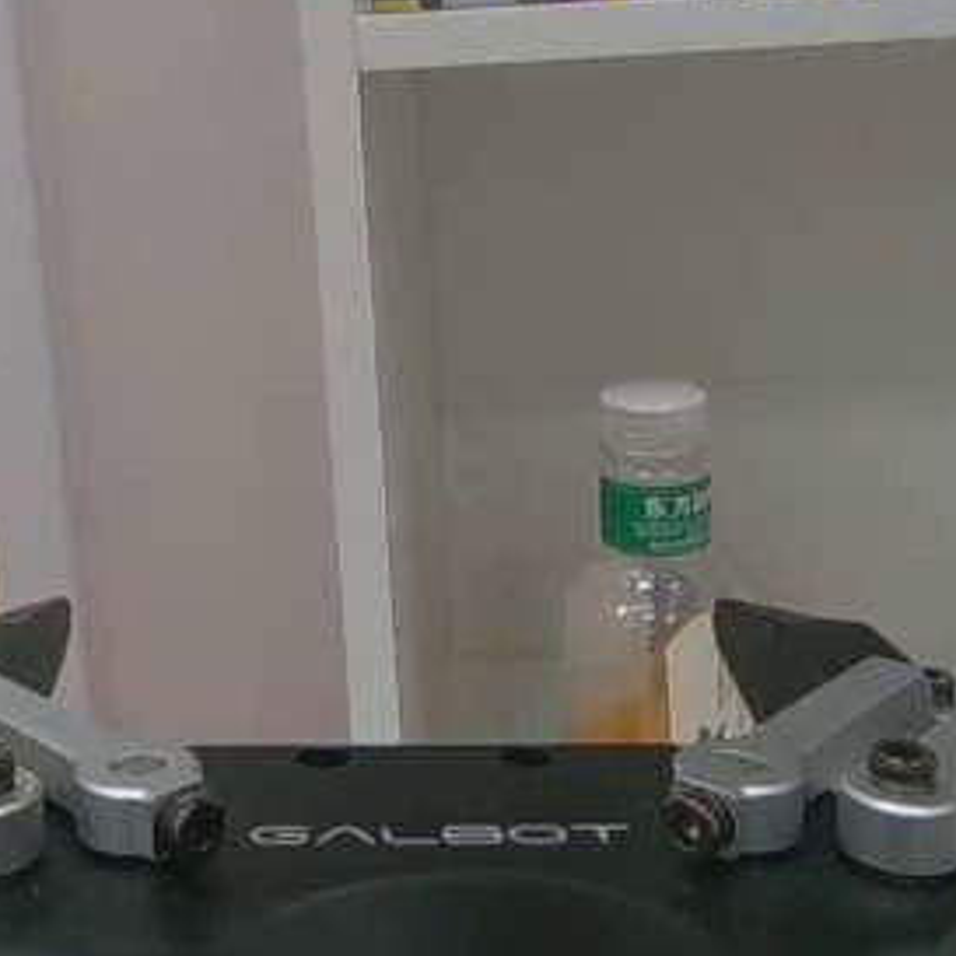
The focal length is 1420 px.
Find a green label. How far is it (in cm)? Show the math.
Location: (656, 520)
Edges: (604, 516), (709, 516)
Apparent span = 709 - 604 = 105 px
Actual span ~ 3.7 cm
Depth = focal length * actual span / apparent span = 1420 * 3.7 / 105 = 50.0 cm
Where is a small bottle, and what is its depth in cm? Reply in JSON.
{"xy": [642, 604], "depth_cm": 50.9}
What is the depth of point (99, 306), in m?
0.76
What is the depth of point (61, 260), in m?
0.76
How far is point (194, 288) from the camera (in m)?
0.75
